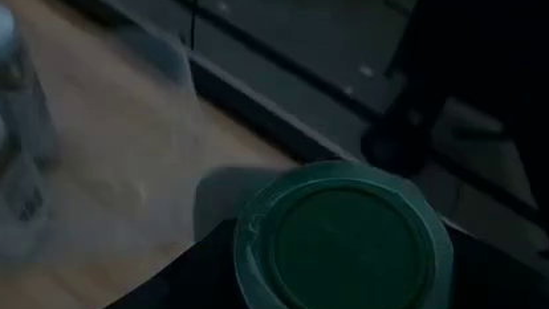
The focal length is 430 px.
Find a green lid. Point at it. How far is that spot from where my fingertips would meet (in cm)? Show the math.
Where the fingertips would meet: pixel (342, 238), depth ≈ 10.9 cm
Green lid: pixel (348, 249), depth ≈ 8.9 cm
Ahead = object depth - fingertip depth = 8.9 - 10.9 = -2.0 cm
Right of the fingertips ≈ -0.1 cm
Down from the fingertips ≈ -0.1 cm
Total distance = √(ahead² + right² + down²) = √((-2.0)² + (-0.1)² + (-0.1)²) = 2.0 cm
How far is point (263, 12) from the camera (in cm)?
198.0
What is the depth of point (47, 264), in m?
0.28
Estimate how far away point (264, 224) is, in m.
0.09
